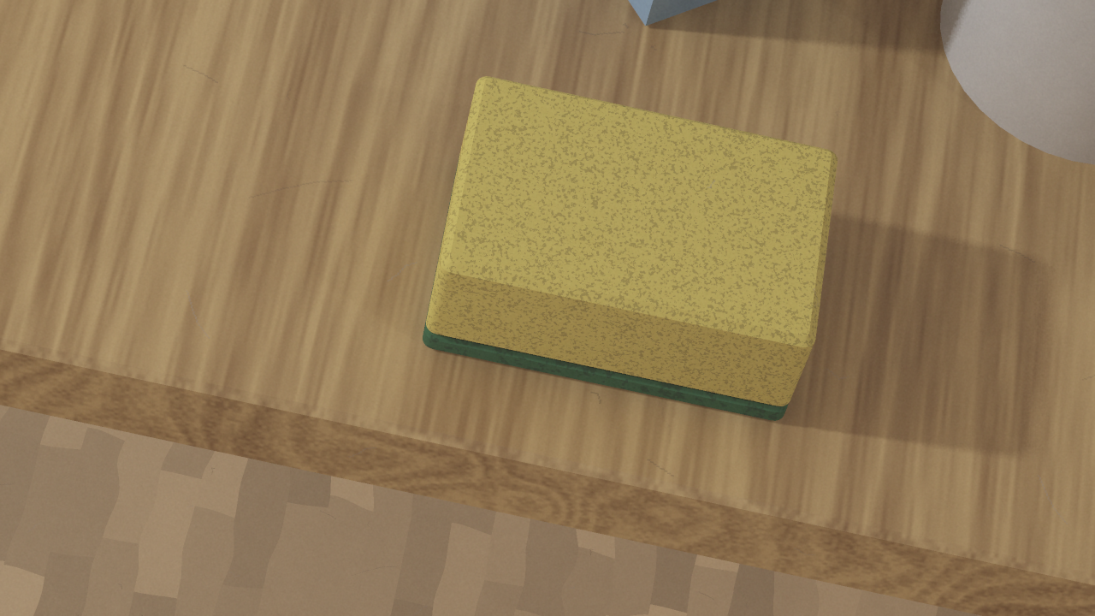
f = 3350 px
How far is the sponge at pixel column 633, row 249 from me, looking through this camera in inches? Number only.
Answer: 31.7
In the actual world, the sponge at pixel column 633, row 249 is how far from the spot at column 555, row 199 in inches? Number only.
Answer: 0.9
How far away does the spot at column 494, row 411 sit from the point where this was shot in inches? Number only.
Answer: 32.2
How far off is the spot at column 615, row 145 from the spot at column 19, row 266 in inches? Number only.
Answer: 5.9
Range to the spot at column 792, row 281 in inches? Number only.
Answer: 31.7
i need the depth for the spot at column 488, row 79
Give it in inches. Number only.
Answer: 32.5
How far does the spot at column 555, row 199 lie from the point of view of this shot in inches? Number only.
Answer: 31.8
Length of the straight line joining the spot at column 824, row 197 and the spot at column 494, row 411 in inches? Number only.
Answer: 3.8
